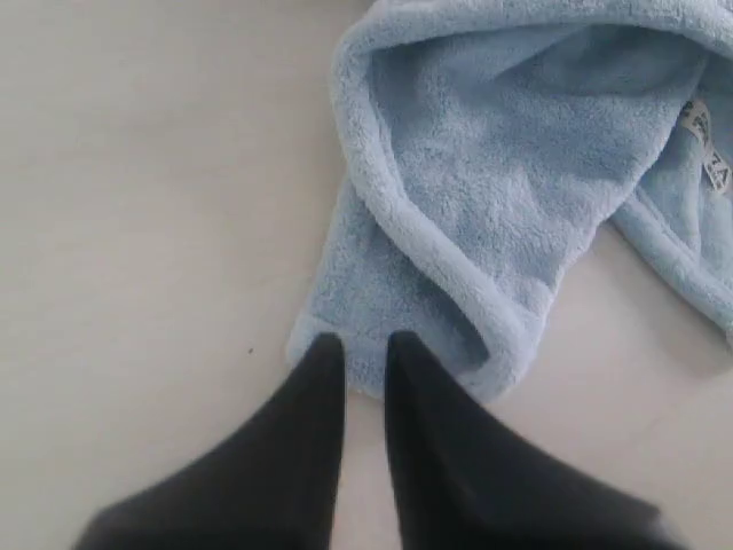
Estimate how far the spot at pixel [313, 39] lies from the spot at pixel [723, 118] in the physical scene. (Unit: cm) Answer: roughly 22.2 centimeters
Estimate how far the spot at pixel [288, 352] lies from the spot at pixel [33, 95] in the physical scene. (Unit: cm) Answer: roughly 14.8 centimeters
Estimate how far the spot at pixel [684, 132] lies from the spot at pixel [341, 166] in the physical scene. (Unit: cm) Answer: roughly 18.5 centimeters
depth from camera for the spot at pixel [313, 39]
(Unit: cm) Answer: roughly 27.3 centimeters
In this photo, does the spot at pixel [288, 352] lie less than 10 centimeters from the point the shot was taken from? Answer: no
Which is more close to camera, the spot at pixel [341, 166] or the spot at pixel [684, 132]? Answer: the spot at pixel [341, 166]
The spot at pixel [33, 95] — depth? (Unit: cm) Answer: roughly 23.2 centimeters
